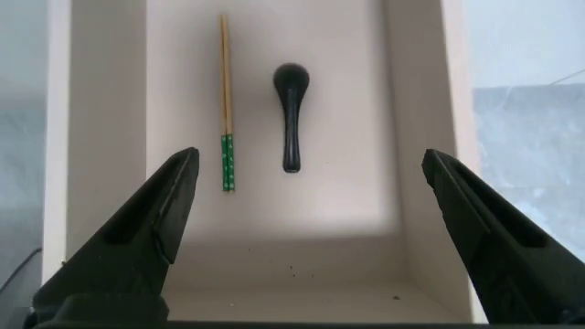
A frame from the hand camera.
The depth of pixel 298,108 is 383 mm.
The camera depth at pixel 237,103 is 399 mm.
The camera is separated from pixel 88,222 by 268 mm.
In the comparison between pixel 499,113 and pixel 357,265, the closer to the camera is pixel 357,265.
Ranking pixel 508,112 and pixel 401,53 by depth, the farther comes out as pixel 508,112.
